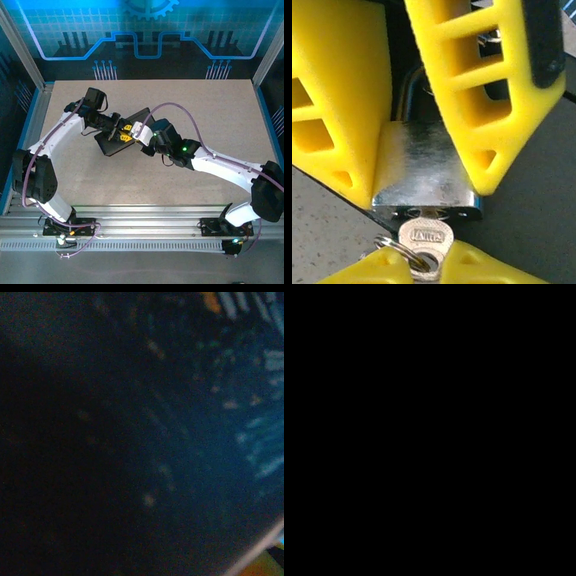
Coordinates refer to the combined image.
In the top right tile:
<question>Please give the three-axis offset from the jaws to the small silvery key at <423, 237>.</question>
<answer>Left: 0.1 cm, up: 0.8 cm and forward: 0.1 cm</answer>
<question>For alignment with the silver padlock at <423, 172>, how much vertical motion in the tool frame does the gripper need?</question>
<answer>Up: 2.4 cm</answer>
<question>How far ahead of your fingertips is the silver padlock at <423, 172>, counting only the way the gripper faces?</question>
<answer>0.8 cm</answer>
